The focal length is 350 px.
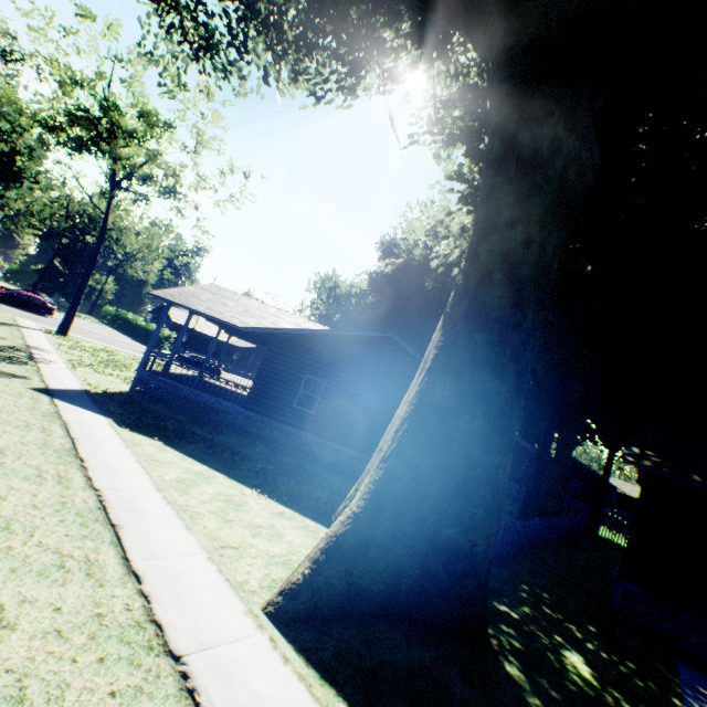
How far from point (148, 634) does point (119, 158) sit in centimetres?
2910

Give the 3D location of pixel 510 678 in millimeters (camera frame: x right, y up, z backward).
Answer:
(2543, -5256, -5711)

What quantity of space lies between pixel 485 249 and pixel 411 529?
5780 millimetres

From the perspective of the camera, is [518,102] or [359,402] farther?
[359,402]

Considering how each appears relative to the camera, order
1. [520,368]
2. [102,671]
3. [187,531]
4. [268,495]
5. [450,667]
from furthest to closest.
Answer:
[268,495]
[520,368]
[187,531]
[450,667]
[102,671]

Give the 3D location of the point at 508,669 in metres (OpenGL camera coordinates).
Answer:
(2.60, -5.30, -5.92)

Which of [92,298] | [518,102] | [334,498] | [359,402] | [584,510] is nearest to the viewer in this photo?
[518,102]

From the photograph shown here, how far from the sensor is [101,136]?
23094 millimetres

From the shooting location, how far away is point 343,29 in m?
12.6

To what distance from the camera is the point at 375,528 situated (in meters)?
5.91

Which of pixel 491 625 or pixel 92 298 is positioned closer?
pixel 491 625

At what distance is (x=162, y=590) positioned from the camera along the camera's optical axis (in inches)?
183

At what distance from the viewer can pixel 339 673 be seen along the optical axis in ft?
14.8

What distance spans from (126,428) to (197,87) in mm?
22887

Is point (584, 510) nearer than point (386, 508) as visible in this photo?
No

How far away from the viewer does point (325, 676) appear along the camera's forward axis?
14.3ft

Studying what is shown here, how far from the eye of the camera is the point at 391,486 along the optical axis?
621 cm

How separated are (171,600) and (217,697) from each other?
1436mm

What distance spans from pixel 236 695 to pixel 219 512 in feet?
14.4

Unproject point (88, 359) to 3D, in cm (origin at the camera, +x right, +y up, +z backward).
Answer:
(-1510, -35, -2017)

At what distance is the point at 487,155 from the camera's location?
8.42 metres

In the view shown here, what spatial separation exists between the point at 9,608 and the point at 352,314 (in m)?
29.1

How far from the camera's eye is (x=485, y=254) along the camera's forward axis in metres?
7.50
